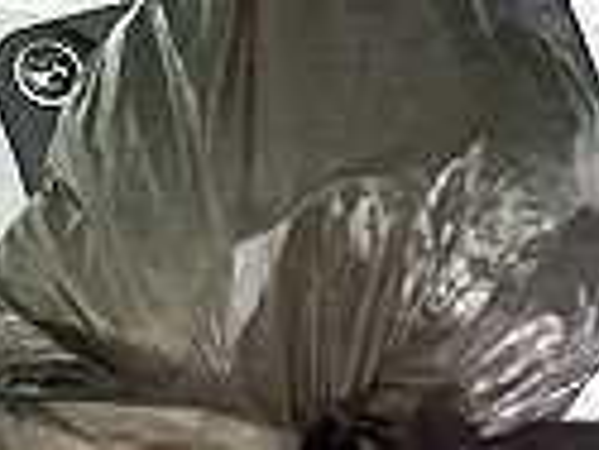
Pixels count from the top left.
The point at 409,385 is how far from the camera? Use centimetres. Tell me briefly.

Around 13.5 cm.

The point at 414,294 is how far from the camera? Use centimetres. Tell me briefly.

Around 13.2 cm.

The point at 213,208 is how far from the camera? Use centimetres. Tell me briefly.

Around 13.5 cm.

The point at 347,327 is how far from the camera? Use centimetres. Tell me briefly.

Around 13.0 cm.

